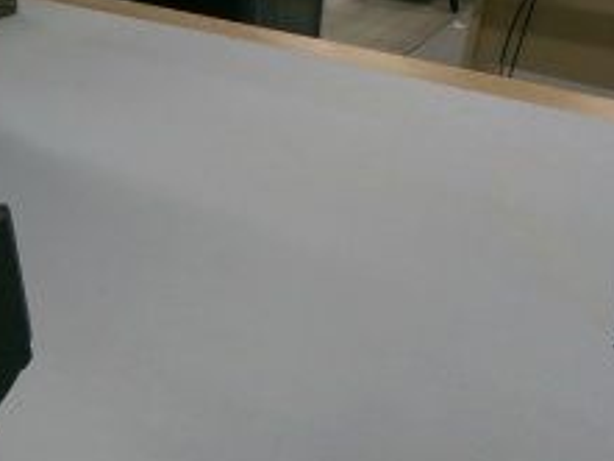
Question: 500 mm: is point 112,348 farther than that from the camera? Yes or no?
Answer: No

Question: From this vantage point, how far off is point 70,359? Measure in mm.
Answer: Roughly 213 mm

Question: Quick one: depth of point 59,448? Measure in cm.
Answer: Roughly 18.3 cm

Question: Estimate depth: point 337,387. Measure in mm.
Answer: Roughly 213 mm

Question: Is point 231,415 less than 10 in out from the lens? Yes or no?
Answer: Yes

